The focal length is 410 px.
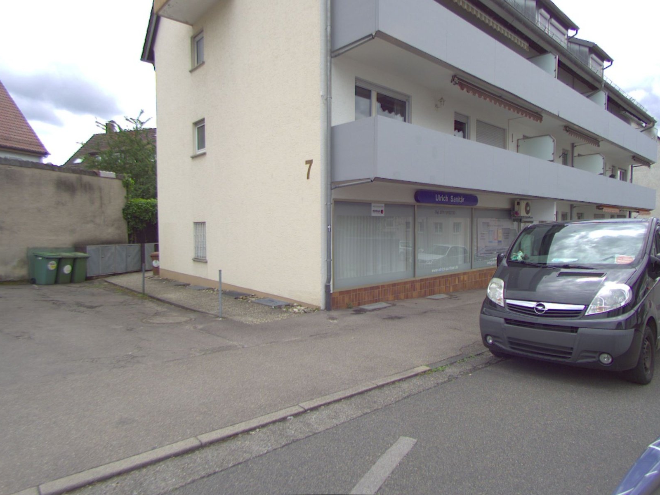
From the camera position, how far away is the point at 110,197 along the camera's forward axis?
17.5 m

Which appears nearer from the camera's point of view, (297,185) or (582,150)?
(297,185)

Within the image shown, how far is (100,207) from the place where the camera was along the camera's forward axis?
1704 cm

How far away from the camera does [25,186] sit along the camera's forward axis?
1412 cm

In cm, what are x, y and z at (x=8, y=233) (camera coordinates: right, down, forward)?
(-1065, -45, 1367)

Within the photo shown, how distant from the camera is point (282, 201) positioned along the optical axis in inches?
387

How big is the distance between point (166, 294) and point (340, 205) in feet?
19.7

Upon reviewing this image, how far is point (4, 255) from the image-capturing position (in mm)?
13572

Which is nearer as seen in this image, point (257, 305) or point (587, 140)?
point (257, 305)

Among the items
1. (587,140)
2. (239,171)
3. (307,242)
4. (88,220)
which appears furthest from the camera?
(587,140)

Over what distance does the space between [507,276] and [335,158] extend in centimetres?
454

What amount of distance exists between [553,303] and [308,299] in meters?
5.39

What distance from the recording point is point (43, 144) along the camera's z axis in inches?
1272

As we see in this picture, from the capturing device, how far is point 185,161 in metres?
14.0

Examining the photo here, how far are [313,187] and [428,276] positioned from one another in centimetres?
446

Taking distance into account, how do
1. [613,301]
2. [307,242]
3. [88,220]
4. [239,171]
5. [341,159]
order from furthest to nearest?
[88,220], [239,171], [307,242], [341,159], [613,301]

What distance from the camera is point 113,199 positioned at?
17621 millimetres

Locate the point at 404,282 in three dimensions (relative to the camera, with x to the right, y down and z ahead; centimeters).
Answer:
(193, 88, 1066)

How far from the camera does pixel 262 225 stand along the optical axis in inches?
415

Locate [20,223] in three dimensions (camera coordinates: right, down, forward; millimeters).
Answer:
(-10512, -779, 14013)

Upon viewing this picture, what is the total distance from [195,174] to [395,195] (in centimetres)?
692

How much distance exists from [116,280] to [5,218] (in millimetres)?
3907

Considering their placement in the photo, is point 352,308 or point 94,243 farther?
point 94,243
